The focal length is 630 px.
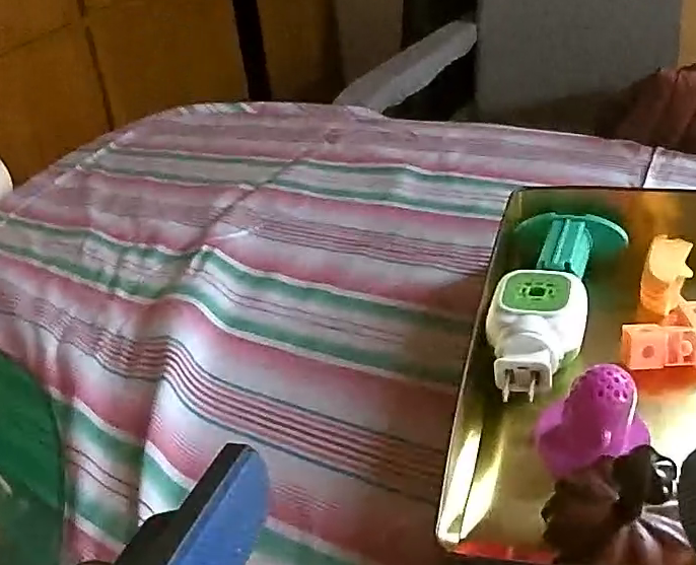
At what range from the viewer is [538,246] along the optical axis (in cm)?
39.4

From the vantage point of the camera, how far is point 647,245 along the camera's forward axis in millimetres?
395

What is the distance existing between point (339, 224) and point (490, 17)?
75.9 cm

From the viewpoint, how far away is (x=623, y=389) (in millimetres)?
251

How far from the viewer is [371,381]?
0.364 meters

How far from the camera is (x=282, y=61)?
1.399 m

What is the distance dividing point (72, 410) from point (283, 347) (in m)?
0.151

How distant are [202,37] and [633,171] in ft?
3.130

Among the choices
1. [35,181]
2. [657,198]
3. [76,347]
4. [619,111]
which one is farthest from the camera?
[35,181]

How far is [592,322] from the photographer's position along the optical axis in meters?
0.360

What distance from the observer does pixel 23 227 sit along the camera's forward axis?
2.163ft

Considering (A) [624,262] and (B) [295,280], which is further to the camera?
(B) [295,280]

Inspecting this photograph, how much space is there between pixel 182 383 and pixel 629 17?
0.949m

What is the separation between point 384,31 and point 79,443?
1.400 metres

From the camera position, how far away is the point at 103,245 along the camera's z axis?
0.578 metres

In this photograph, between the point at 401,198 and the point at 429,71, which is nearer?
the point at 401,198

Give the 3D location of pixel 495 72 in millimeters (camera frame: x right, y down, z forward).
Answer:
(269, -399, 1111)

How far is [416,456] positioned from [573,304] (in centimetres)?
11.3

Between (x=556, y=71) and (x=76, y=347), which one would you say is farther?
(x=556, y=71)

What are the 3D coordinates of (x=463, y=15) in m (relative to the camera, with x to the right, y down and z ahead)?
(0.214, -0.534, 1.153)

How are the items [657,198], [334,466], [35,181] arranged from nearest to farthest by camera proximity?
1. [334,466]
2. [657,198]
3. [35,181]

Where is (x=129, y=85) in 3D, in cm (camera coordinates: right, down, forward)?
(-40.8, -34.7, 104.8)

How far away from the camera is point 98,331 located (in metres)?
0.463
